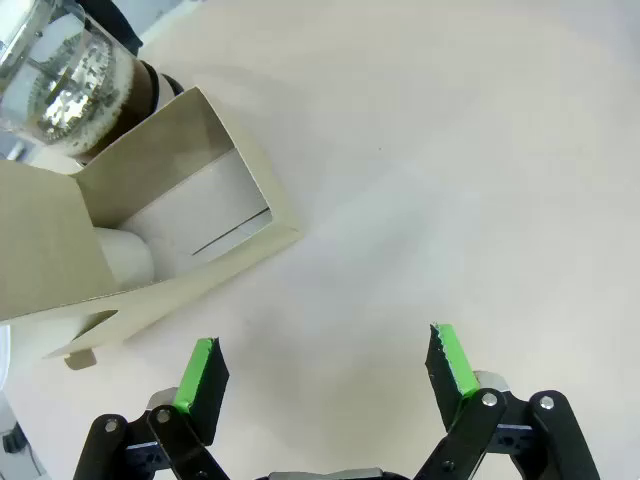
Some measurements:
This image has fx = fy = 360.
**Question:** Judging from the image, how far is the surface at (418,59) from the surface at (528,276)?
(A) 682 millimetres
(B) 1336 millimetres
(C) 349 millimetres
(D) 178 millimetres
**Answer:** (D) 178 millimetres

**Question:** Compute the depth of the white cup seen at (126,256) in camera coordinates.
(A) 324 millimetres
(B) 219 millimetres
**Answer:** (B) 219 millimetres

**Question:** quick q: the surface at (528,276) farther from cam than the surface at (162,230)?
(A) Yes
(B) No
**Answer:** (B) No

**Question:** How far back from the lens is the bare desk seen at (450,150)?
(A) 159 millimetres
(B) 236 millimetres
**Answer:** (B) 236 millimetres

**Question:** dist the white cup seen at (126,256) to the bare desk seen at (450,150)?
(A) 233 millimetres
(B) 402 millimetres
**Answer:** (A) 233 millimetres

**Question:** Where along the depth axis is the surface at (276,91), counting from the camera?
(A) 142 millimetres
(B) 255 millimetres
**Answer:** (B) 255 millimetres

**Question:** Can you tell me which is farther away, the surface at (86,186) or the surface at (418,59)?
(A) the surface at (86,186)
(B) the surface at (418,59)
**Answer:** (B) the surface at (418,59)

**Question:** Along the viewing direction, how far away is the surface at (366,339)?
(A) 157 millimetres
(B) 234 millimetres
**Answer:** (B) 234 millimetres

